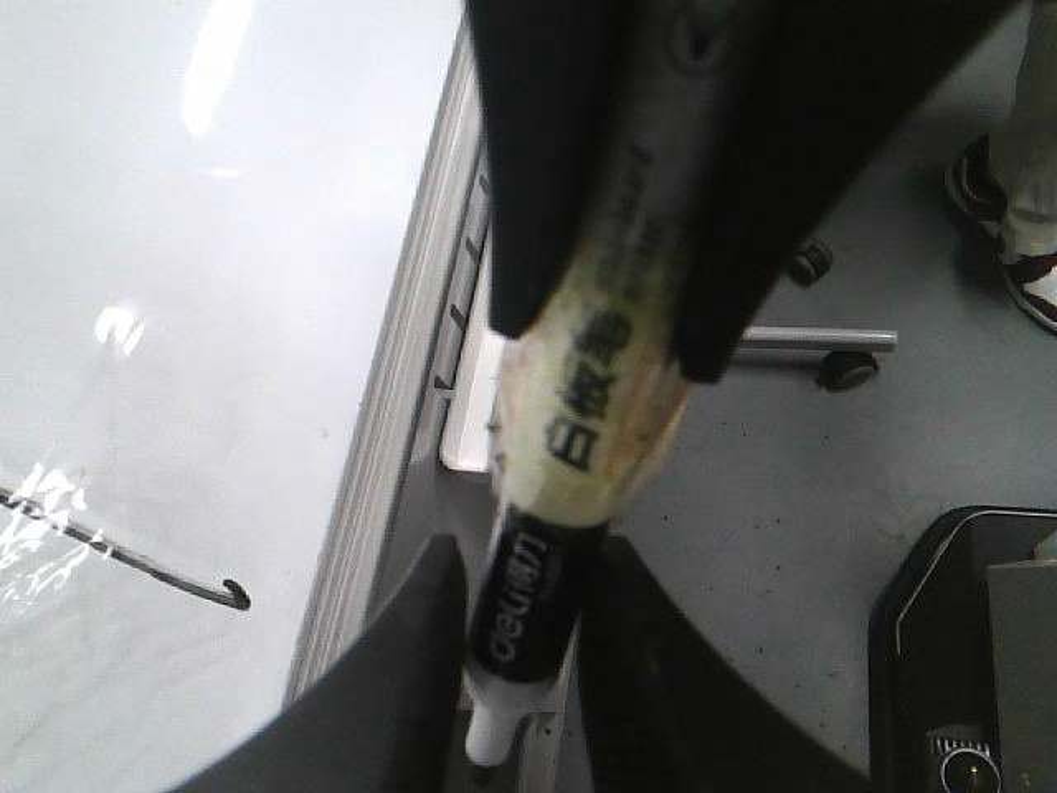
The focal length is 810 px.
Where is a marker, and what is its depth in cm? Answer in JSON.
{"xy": [592, 395], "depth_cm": 9.1}
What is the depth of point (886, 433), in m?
1.02
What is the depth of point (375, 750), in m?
0.07
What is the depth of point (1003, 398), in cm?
100.2
